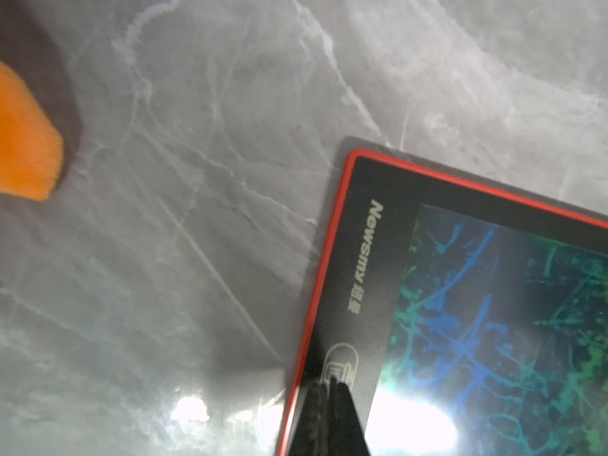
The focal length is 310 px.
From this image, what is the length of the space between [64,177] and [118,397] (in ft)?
0.223

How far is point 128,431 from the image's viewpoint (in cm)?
11.0

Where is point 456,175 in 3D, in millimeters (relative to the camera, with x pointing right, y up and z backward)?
(57, 18, -107)

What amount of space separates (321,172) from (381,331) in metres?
0.057

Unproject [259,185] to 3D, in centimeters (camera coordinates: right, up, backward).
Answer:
(-1.4, 1.4, -10.5)

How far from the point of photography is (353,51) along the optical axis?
103 millimetres

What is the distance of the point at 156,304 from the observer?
10.7 cm

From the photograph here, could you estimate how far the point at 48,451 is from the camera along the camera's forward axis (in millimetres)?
109

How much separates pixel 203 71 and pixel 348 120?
1.92 inches

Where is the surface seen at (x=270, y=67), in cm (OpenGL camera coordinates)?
(-1.0, 5.0, -10.2)

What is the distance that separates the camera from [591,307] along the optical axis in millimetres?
109

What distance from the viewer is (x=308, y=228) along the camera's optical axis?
107 millimetres

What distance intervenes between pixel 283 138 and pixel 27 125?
67 mm

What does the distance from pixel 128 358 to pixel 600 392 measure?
0.594 ft

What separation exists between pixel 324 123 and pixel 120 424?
0.116m

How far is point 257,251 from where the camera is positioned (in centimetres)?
10.7

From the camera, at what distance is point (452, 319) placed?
108 millimetres

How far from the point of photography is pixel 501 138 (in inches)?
4.22
